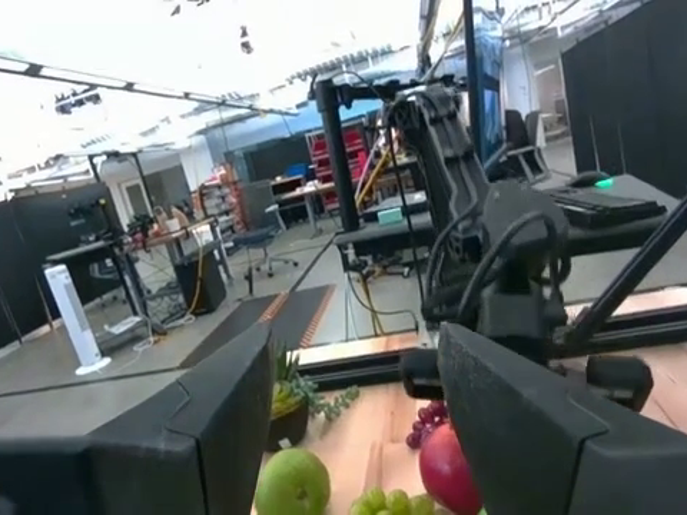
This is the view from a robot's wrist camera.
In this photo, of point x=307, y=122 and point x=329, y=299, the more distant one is point x=307, y=122.
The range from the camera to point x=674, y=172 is 335 cm.
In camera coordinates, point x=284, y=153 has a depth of 550 cm.
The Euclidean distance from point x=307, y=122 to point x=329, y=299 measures 267 cm.
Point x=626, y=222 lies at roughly 97 cm from the camera.
